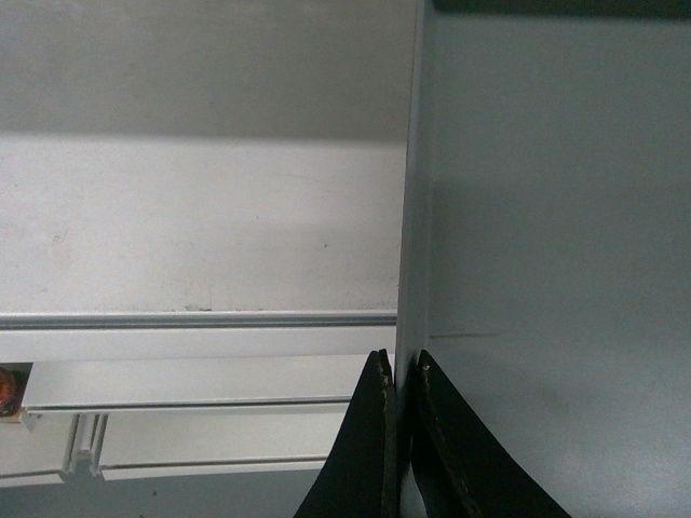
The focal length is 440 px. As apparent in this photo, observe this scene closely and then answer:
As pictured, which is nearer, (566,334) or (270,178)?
(566,334)

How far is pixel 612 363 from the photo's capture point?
0.11m

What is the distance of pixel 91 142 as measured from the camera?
284 millimetres

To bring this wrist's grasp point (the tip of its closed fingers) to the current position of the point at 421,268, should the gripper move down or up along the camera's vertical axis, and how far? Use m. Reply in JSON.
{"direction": "up", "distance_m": 0.023}

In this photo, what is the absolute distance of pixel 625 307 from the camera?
0.377ft

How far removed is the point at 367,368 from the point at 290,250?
175 mm

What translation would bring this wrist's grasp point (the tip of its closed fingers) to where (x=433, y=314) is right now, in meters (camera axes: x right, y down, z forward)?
(0.011, -0.011, 0.012)

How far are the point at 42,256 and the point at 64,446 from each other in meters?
0.58

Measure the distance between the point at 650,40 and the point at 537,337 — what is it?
0.365ft

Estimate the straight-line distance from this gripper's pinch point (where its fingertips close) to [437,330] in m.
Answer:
0.02

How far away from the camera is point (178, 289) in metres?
0.24

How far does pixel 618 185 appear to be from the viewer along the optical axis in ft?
0.41

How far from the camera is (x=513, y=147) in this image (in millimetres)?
123

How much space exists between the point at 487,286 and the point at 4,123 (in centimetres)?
33.2

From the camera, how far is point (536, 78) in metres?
0.13

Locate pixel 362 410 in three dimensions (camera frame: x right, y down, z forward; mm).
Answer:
(1, 25, 77)

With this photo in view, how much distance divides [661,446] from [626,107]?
0.322 feet

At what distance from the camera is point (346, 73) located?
1.108 feet

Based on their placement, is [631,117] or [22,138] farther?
[22,138]

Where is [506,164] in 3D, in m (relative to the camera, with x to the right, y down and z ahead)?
(0.042, -0.029, 0.121)

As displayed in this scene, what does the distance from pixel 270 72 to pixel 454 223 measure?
0.879 ft

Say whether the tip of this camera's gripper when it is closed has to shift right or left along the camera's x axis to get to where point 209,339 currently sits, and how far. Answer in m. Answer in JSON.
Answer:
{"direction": "left", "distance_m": 0.086}

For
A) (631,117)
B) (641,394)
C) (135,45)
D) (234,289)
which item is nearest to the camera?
(641,394)

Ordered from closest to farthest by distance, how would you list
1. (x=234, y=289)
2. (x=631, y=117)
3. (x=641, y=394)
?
1. (x=641, y=394)
2. (x=631, y=117)
3. (x=234, y=289)

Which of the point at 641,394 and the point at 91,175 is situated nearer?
the point at 641,394

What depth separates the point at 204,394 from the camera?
1.638ft

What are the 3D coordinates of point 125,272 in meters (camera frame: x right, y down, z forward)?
(-0.128, 0.003, 0.242)
